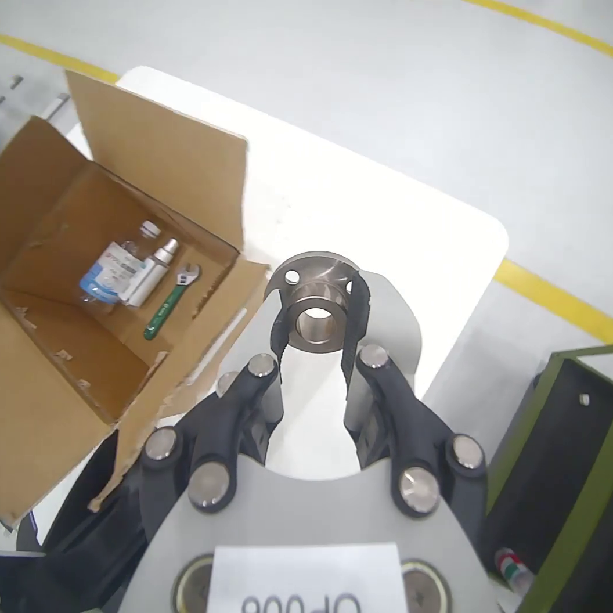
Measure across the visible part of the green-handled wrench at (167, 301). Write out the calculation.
Actual span ~ 14.9 cm
Edges: (143, 335), (195, 264)
Span in pixels = sqrt((195 - 143)**2 + (335 - 264)**2) = 88 px
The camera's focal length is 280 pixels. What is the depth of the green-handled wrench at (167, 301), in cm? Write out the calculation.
Distance = focal length * actual span / span in pixels = 280 * 14.9 / 88 = 47.4 cm
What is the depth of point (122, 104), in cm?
29.0
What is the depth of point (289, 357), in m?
0.440
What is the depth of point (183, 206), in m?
0.338
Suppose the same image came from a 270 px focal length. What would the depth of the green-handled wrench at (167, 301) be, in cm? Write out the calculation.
Distance = focal length * actual span / span in pixels = 270 * 14.9 / 88 = 45.7 cm
